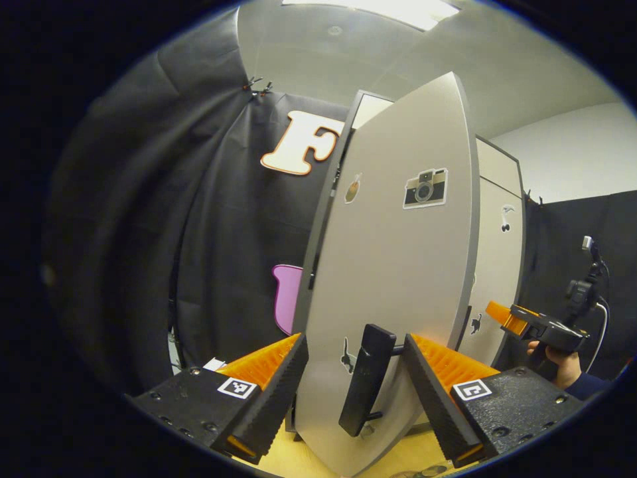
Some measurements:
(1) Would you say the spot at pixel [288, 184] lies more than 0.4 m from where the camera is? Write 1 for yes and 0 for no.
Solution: 1
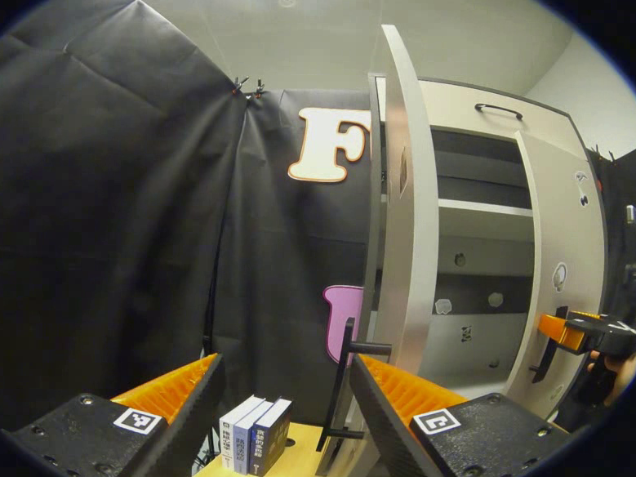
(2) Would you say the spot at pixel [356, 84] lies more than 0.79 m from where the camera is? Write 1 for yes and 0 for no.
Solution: 1
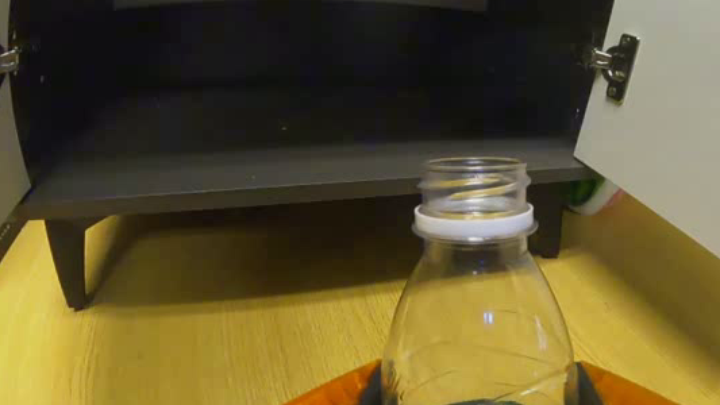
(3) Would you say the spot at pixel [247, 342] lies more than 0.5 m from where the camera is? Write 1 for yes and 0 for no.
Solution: 0
